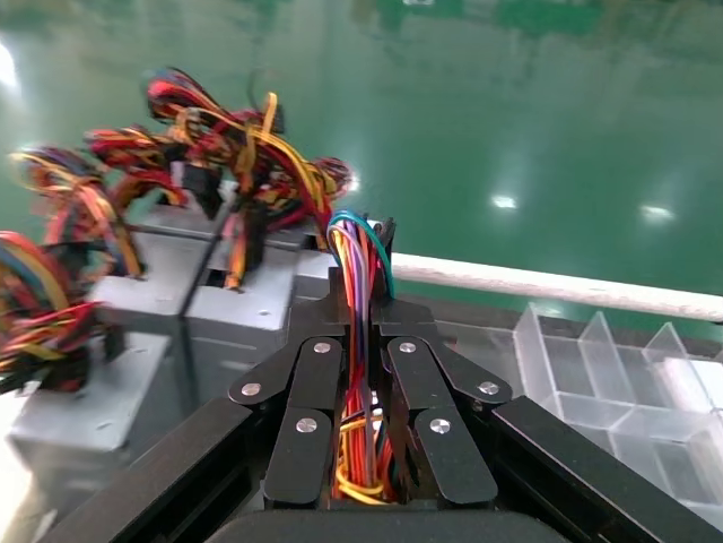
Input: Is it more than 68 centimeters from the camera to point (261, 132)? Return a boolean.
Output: false
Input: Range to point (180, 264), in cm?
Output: The depth is 35.4 centimeters.
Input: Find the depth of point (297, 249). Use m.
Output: Depth: 0.378 meters.
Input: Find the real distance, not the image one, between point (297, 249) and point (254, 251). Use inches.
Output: About 1.5 inches.
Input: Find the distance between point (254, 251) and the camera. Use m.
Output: I'd estimate 0.351 meters.
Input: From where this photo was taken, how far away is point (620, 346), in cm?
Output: Maybe 54.3 centimeters.
